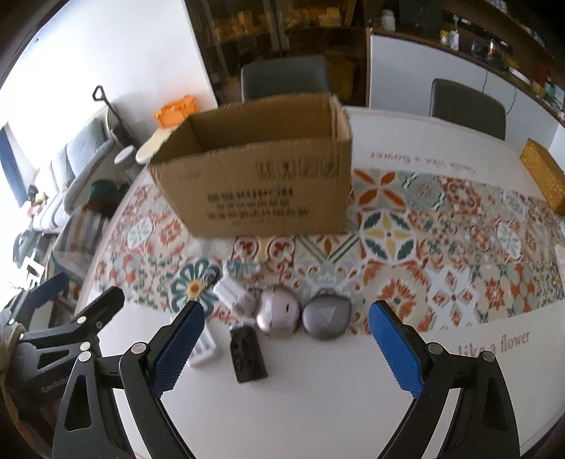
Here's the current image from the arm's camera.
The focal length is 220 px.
What's the camera's distance to the open cardboard box at x=261, y=184? 22.3 cm
The spot at pixel x=147, y=153 or the white block at x=233, y=293: which one is nearer the camera? the white block at x=233, y=293
Compute the depth of the spot at pixel x=380, y=393 in camera coordinates. 18.6 cm
Depth difference? the spot at pixel x=456, y=162 vs. the black block at x=247, y=353. 15.5 cm
